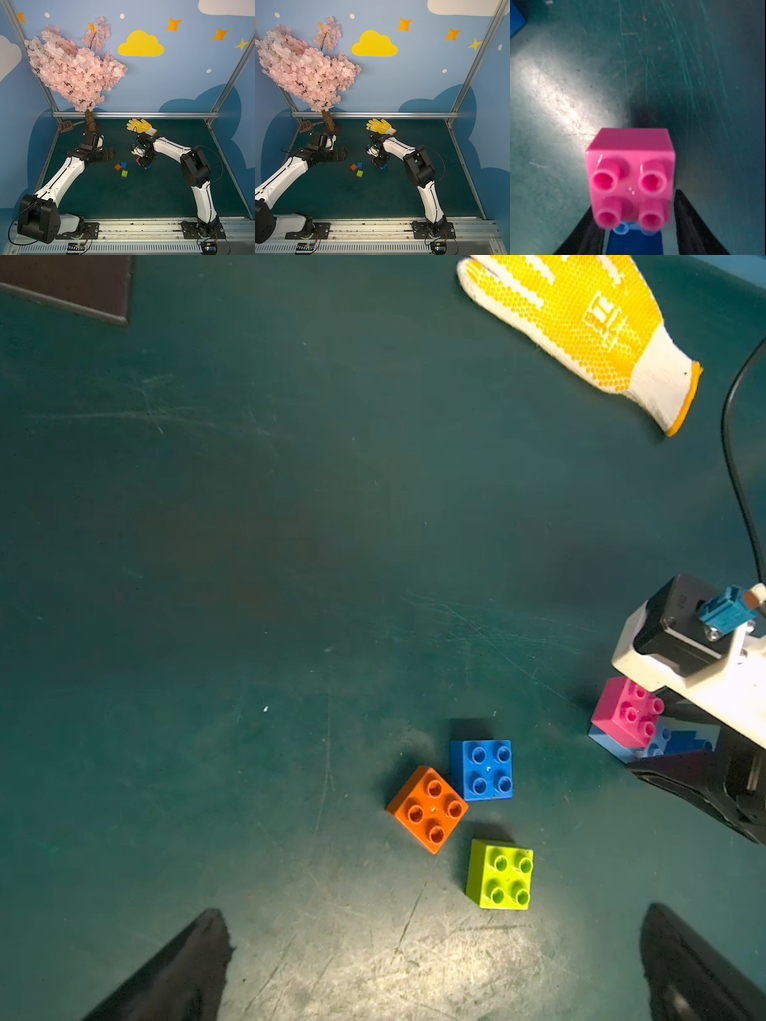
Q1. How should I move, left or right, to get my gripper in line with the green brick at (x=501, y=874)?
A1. Right, I think.

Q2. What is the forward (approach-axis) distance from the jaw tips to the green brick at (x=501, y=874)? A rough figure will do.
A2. Close to 10 cm.

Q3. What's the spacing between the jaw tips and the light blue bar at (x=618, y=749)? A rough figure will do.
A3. I estimate 23 cm.

